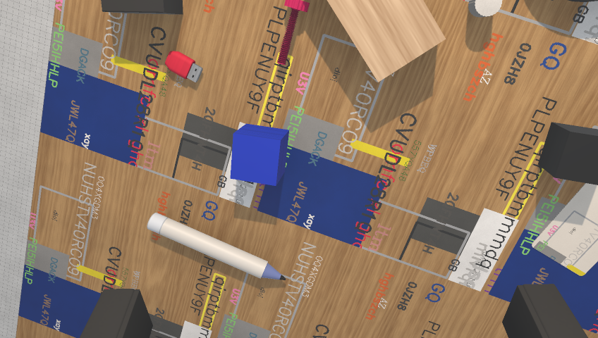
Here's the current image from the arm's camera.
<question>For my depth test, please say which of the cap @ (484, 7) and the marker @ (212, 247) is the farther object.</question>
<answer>The marker.</answer>
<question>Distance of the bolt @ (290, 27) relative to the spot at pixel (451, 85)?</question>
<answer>13.9 cm.</answer>
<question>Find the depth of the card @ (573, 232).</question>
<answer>38.2 cm.</answer>
